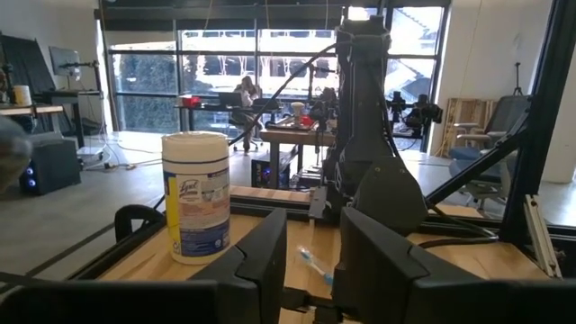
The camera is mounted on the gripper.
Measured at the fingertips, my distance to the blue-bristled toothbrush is 42.3 centimetres.
